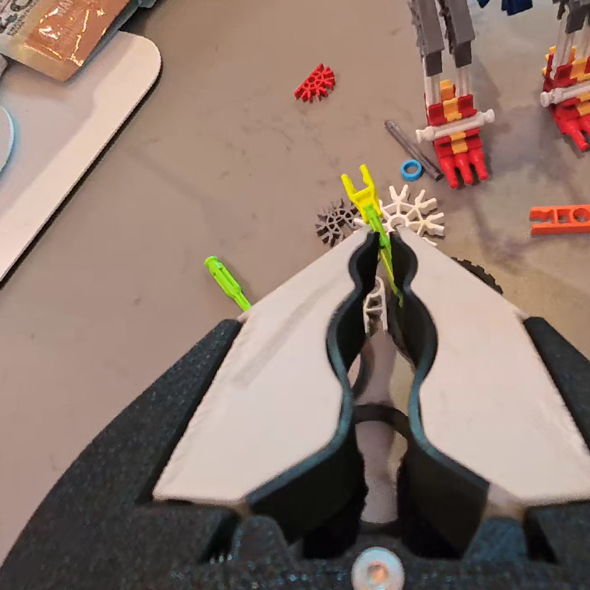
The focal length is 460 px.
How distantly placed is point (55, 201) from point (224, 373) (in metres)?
0.208

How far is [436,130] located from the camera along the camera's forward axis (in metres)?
0.176

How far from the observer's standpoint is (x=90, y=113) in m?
0.275

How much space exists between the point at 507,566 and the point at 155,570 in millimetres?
41

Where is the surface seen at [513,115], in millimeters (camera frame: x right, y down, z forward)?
(100, -82, 192)

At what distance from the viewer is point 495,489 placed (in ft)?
0.198

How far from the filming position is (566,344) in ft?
0.263

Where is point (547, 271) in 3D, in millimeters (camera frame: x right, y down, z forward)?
(99, -9, 163)

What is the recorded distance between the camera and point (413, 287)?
3.97 inches

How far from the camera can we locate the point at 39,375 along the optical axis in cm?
22.5

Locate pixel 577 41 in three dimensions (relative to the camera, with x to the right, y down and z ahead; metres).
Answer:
(0.110, -0.099, 0.158)

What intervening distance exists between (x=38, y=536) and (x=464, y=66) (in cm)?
18.2

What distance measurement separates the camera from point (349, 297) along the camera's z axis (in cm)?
10.1

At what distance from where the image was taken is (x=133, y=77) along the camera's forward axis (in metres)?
0.276

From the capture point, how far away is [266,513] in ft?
0.218
